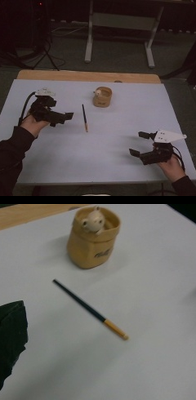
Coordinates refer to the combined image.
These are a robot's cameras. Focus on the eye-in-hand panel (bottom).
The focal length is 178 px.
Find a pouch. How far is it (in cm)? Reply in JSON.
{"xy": [92, 238], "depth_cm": 26.9}
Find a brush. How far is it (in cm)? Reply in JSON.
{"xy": [90, 309], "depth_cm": 27.4}
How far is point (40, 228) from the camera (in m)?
0.358
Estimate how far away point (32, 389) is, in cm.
20.3
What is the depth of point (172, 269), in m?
0.368
